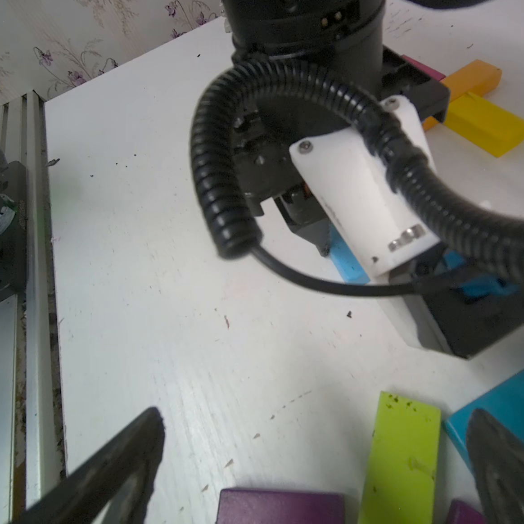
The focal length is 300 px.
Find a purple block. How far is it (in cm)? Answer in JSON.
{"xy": [246, 506], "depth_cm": 14.2}
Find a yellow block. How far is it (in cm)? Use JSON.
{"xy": [483, 123], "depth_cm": 24.4}
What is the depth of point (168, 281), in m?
0.236
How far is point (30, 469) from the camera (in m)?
0.182
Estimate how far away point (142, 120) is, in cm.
37.6
